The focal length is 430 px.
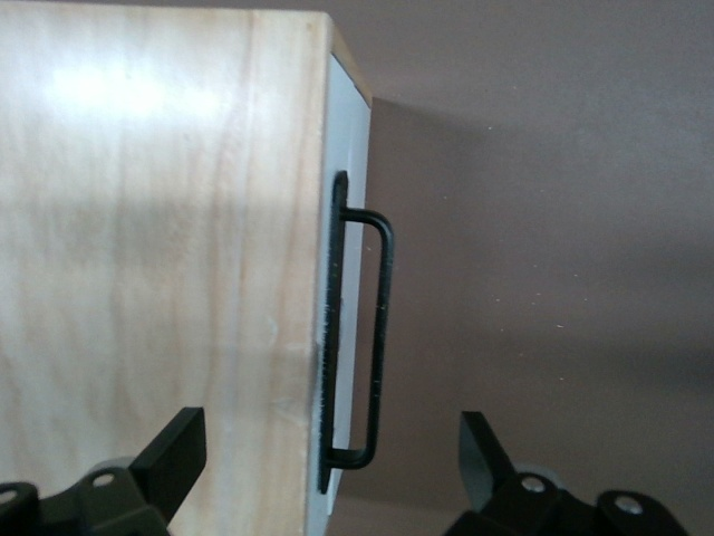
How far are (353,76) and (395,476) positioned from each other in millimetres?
391

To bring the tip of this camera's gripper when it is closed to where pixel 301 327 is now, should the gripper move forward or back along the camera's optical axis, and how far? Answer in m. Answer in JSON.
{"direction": "forward", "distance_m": 0.043}

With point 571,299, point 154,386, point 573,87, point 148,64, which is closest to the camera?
point 148,64

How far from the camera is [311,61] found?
180mm

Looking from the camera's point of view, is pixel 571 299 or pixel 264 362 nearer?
pixel 264 362

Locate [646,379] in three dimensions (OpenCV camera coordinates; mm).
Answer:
(268, 100, 402)

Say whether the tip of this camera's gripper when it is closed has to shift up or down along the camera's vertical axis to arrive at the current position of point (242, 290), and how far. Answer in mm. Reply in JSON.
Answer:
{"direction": "up", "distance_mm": 54}

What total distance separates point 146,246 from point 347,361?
0.23m

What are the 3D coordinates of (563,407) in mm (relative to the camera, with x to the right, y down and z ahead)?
(198, 131, 419)

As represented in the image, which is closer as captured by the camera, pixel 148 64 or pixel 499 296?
pixel 148 64

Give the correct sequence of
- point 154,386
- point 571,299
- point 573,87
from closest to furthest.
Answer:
point 154,386
point 573,87
point 571,299

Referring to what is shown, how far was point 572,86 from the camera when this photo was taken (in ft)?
1.18

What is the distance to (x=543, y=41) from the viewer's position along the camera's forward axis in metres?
0.35

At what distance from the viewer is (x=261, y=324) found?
0.21 meters

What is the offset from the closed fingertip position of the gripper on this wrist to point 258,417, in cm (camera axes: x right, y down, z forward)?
(-4.2, 1.1, 5.5)

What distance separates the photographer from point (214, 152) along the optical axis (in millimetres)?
192

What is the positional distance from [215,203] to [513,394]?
346 millimetres

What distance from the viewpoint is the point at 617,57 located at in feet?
1.15

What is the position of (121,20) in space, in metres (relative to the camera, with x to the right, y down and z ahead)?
(-0.103, -0.109, 0.185)

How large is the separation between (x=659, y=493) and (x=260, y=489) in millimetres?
414

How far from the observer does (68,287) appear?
0.22m

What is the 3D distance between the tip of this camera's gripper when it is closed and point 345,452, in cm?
12.0

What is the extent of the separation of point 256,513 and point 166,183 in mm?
178

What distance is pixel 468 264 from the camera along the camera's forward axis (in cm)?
40.0

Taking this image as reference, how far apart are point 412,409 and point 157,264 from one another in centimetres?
31.0

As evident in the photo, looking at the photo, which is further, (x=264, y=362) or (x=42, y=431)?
(x=42, y=431)

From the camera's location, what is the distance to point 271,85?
0.18 meters
